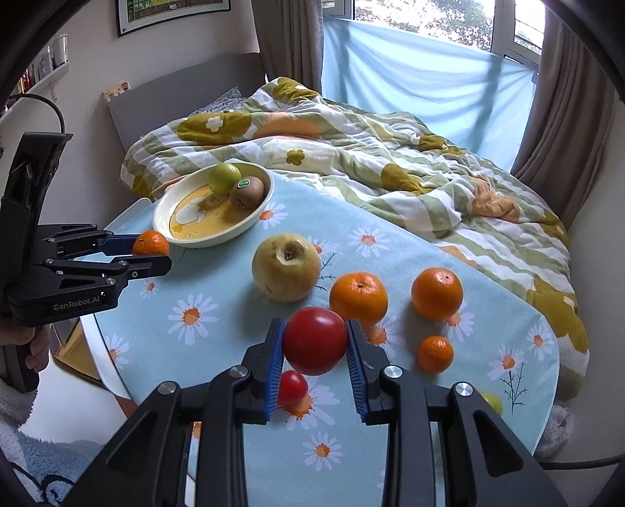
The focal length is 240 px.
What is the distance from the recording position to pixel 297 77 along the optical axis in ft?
3.920

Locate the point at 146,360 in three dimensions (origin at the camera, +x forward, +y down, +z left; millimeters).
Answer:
(211, 108, 192)

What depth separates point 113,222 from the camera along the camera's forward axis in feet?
1.003

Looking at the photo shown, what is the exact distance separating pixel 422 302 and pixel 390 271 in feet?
0.220

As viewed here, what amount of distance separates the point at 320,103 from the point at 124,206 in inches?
47.26

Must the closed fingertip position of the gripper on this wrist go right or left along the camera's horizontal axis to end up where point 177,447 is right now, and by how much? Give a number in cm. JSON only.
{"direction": "left", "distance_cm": 4.0}

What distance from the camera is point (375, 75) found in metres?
1.093

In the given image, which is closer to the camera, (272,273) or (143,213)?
(272,273)

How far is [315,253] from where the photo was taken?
0.243 metres

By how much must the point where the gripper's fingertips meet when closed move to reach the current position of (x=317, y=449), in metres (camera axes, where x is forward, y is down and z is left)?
(0.038, 0.126, -0.003)

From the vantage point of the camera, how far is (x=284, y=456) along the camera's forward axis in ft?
0.535

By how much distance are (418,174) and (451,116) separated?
0.723 m

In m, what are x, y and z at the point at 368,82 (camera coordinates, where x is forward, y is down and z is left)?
(1.150, -1.162, -0.349)

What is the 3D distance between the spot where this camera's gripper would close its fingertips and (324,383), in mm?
107

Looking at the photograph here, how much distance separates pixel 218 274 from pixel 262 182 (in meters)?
0.163

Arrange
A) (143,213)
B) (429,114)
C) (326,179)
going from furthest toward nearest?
(429,114) > (326,179) > (143,213)

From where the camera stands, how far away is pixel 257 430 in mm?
178

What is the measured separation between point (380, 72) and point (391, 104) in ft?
0.748

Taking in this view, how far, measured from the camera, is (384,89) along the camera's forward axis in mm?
1136

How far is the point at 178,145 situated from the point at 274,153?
45.1 centimetres

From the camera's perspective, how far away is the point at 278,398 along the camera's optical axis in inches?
7.14

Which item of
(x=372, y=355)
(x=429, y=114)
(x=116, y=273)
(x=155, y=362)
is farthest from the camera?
(x=429, y=114)

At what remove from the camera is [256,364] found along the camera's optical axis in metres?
0.080

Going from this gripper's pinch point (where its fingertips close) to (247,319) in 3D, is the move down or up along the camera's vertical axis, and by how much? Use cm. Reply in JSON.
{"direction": "down", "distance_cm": 2.1}

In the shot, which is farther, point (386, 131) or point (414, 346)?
point (386, 131)

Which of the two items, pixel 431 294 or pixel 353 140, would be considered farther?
pixel 353 140

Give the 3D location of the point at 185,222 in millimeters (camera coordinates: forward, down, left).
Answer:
(338, -71, 202)
